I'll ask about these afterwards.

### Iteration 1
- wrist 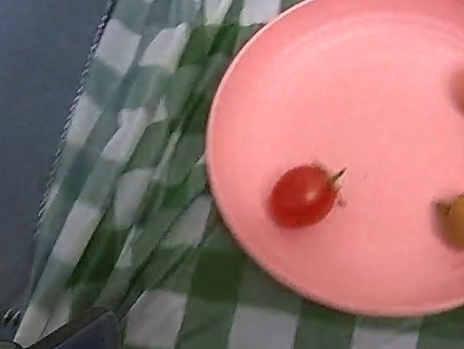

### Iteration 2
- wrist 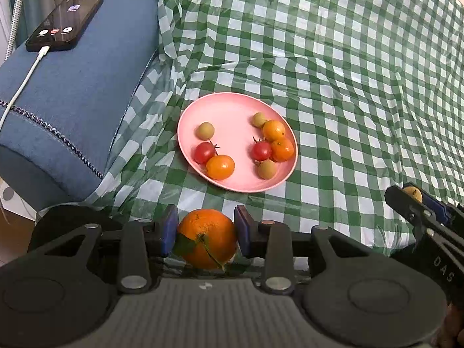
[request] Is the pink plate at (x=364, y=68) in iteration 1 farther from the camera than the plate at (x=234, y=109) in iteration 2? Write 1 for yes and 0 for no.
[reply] 0
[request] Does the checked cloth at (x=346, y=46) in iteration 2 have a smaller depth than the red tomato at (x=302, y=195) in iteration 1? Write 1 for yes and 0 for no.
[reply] 0
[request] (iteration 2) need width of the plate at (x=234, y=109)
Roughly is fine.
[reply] 20 centimeters.
